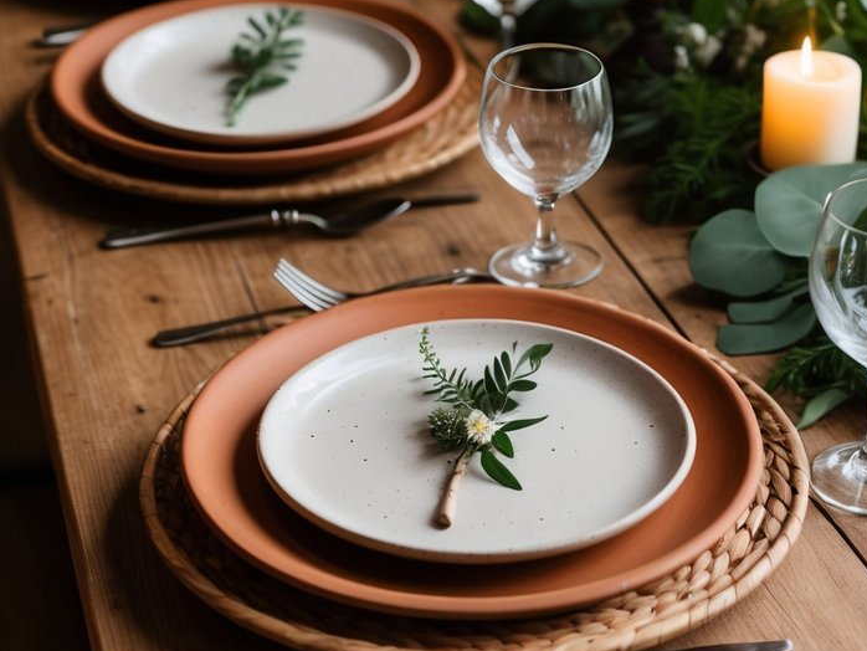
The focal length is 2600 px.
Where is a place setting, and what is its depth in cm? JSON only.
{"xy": [257, 98], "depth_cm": 178.1}
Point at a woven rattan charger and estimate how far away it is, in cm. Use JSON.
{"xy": [485, 639], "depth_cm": 124.6}
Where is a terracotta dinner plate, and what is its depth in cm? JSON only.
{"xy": [463, 585], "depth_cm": 127.3}
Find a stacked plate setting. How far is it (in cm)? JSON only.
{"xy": [380, 468], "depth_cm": 133.1}
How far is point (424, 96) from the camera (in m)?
1.795
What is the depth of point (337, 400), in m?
1.389
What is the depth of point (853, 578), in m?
1.320
